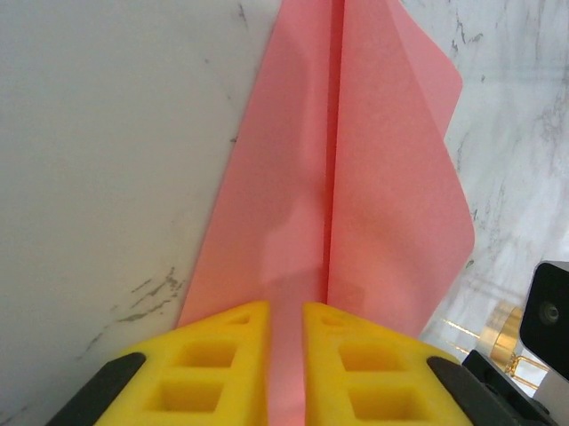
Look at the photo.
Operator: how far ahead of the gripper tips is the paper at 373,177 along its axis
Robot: 2.5 cm
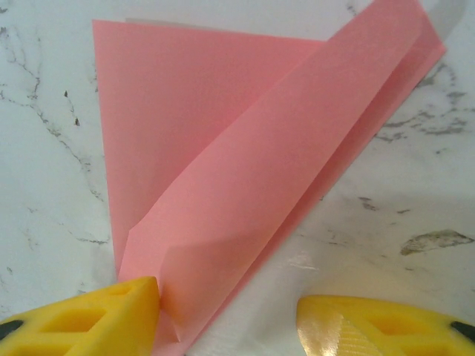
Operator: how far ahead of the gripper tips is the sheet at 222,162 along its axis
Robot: 0.7 cm
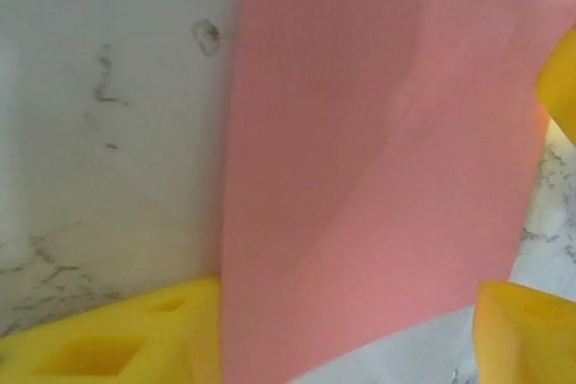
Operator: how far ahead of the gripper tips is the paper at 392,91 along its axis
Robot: 2.6 cm
